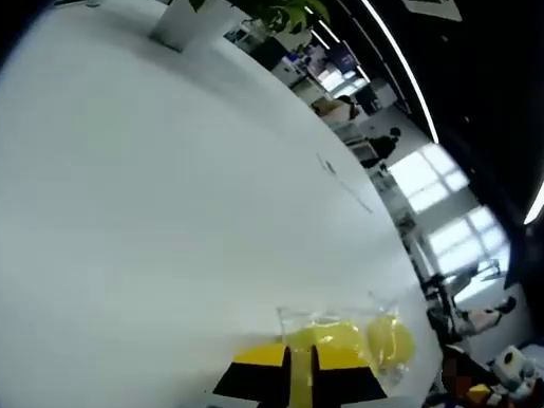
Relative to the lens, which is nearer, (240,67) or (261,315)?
(261,315)

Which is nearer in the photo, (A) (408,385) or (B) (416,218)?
(A) (408,385)

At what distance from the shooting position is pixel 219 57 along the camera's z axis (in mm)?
455

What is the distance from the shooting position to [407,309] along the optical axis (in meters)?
0.449

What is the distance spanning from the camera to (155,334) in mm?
92

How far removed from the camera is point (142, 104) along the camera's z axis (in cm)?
18.3

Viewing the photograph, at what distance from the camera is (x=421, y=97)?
349.9 cm

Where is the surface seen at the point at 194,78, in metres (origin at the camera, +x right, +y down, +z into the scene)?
(-0.126, -0.200, 0.299)

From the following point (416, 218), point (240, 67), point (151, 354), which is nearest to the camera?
point (151, 354)

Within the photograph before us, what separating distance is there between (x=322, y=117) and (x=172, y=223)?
2.488 meters

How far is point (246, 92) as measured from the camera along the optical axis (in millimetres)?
432

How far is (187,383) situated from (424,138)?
20.064ft

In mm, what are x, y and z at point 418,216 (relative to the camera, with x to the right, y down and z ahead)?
(3095, 164, 4018)

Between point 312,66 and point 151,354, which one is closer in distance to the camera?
point 151,354

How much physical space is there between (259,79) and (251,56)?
2.103 meters

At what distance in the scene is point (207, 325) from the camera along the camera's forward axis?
11.7 cm

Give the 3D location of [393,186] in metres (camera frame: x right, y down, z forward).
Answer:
(2.628, -0.457, 4.390)

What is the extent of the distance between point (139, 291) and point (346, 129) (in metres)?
2.784

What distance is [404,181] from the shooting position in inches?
178.27

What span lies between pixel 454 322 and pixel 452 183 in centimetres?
448.8

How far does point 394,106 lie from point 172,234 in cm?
704.8

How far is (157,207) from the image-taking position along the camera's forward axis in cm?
14.2

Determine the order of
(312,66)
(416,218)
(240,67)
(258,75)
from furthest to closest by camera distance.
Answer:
(416,218), (312,66), (258,75), (240,67)
